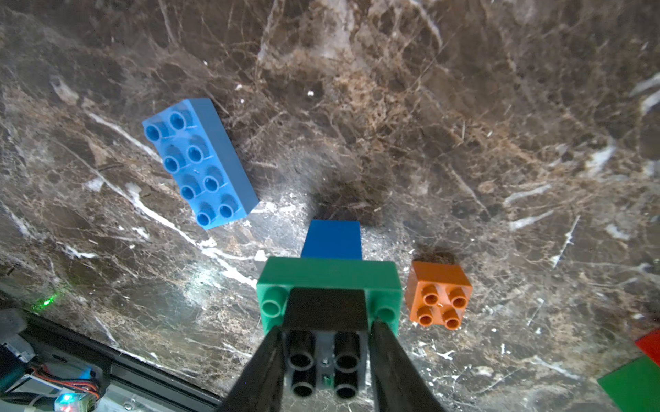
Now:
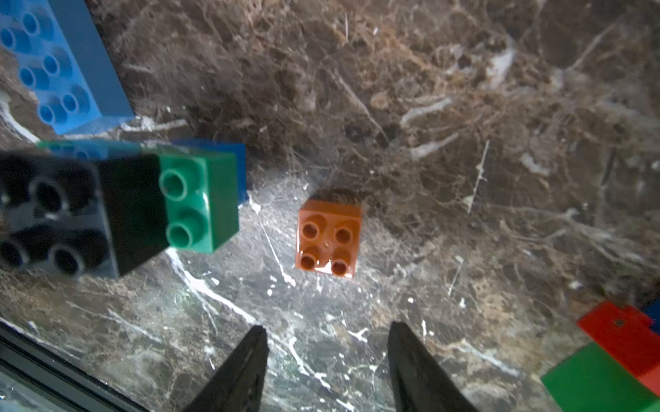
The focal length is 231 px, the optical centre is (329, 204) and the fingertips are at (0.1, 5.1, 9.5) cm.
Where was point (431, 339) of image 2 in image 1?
[507, 356]
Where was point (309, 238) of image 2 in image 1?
[430, 304]
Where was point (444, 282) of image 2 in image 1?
[525, 316]
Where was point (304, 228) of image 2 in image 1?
[427, 297]
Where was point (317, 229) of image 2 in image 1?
[438, 298]
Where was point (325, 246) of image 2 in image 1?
[438, 305]
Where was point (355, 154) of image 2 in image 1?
[459, 227]
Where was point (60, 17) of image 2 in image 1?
[213, 142]
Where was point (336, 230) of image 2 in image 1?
[454, 298]
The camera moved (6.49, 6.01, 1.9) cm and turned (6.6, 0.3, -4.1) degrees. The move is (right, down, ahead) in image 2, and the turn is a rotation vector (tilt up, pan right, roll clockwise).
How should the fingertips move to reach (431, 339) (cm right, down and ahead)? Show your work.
Same point in image 1: (507, 356)
Lens distortion: small
With the camera's turn undone = (507, 356) rotated by (-6.6, -0.3, 4.1) degrees = (508, 411)
Disparity in x = 508 - 431 = 77 px
Pixels from centre = 508 - 329 = 179 px
Depth = (focal length * move right - pixels from centre * move ahead) / disparity = (231 * 6.49 - 179 * 1.9) / 77 = (1499.19 - 340.1) / 77 = 1159.09 / 77 = 15.1 cm
Right of the camera: about 6.6 cm
Down from the camera: about 8.2 cm
Offset = (right, down, depth) - fingertips = (6.6, 8.2, 15.1) - (0.1, 5.1, 9.5) = (6.5, 3.1, 5.6) cm
Between the fingers? no
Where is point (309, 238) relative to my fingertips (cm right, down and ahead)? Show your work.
Same point in image 1: (430, 304)
Lens distortion: small
With the camera's turn undone = (430, 304) rotated by (-6.6, -0.3, 4.1) degrees = (426, 345)
Disparity in x = 426 - 309 = 117 px
Pixels from centre = 426 - 329 = 97 px
Depth = (focal length * move right - pixels from centre * move ahead) / disparity = (231 * 6.49 - 97 * 1.9) / 117 = (1499.19 - 184.3) / 117 = 1314.89 / 117 = 11.2 cm
Right of the camera: about -1.0 cm
Down from the camera: about 1.5 cm
Offset = (right, down, depth) - fingertips = (-1.0, 1.5, 11.2) - (0.1, 5.1, 9.5) = (-1.1, -3.6, 1.7) cm
Between the fingers? no
